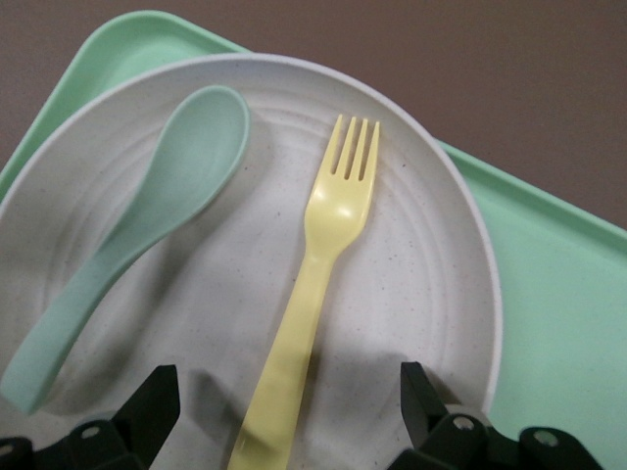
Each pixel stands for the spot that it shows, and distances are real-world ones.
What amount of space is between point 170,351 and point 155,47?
0.466 feet

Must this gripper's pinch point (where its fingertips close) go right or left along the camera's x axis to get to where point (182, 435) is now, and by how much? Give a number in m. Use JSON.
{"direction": "left", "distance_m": 0.043}

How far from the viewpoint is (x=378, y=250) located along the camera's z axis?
0.156 m

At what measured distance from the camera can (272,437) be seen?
0.143 meters

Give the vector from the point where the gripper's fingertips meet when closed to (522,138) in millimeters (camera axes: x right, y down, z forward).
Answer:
(103, -103, 4)

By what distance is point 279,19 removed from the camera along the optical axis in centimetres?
18.6

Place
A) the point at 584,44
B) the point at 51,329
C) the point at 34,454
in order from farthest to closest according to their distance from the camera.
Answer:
the point at 584,44 → the point at 51,329 → the point at 34,454

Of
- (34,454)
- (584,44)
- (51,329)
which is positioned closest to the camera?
(34,454)

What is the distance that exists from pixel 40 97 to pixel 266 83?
125 mm

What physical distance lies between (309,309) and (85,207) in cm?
10.6

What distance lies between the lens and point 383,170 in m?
0.155

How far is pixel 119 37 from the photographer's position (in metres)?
0.175

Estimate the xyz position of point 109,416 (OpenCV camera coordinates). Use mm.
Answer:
(-84, 73, 152)

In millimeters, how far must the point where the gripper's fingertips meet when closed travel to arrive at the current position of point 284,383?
19

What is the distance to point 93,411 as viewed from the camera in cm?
15.5

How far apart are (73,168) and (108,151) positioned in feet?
0.049

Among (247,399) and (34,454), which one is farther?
(247,399)

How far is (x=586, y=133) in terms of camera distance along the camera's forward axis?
0.543 ft

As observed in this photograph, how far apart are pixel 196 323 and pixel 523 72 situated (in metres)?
0.183

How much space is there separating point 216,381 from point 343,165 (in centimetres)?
10.2

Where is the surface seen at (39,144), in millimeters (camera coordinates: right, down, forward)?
(-124, -41, 169)

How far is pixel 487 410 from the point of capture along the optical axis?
12.5cm

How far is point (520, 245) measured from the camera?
15.8cm

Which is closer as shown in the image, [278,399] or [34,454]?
[34,454]

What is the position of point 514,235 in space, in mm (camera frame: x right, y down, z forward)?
(84, 0, 159)

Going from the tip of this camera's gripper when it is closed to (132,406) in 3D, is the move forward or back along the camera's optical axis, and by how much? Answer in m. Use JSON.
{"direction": "back", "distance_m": 0.044}
